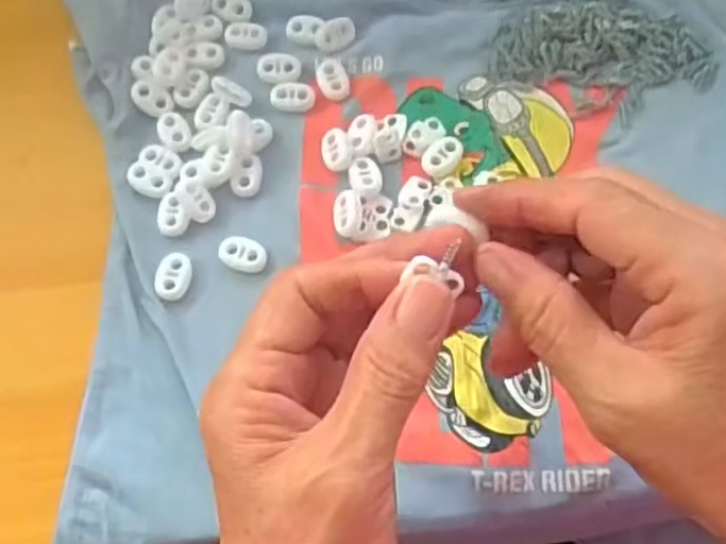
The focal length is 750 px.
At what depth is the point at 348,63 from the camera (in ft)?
1.26

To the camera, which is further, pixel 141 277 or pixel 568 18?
pixel 568 18

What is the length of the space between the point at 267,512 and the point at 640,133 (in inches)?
10.52

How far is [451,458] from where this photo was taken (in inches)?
12.35

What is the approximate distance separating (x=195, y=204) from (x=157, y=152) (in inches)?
1.47

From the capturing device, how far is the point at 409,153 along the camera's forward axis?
367mm

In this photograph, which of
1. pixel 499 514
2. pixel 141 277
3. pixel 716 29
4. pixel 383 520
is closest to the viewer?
pixel 383 520

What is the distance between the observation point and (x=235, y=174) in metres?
0.36

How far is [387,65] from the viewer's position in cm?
38.6

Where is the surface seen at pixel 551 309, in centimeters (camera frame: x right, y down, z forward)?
(5.7, 1.1, 22.8)

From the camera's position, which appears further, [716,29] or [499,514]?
[716,29]

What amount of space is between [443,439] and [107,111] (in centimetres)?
23.0

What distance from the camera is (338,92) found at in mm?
379

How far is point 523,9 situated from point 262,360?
26.2cm

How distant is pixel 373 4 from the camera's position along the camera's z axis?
396mm

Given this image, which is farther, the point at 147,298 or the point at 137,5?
the point at 137,5

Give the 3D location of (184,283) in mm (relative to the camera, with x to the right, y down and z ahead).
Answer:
(-82, 5, 343)

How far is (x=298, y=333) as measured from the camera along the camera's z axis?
0.23 m

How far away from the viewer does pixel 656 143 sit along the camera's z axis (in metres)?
0.37

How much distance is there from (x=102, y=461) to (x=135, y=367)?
1.66 inches

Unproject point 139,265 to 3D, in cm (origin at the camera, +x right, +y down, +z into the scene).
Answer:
(-10.4, -0.3, 34.7)

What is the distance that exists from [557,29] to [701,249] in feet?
0.69

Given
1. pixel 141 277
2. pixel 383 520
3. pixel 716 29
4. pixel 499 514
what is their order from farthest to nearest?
1. pixel 716 29
2. pixel 141 277
3. pixel 499 514
4. pixel 383 520
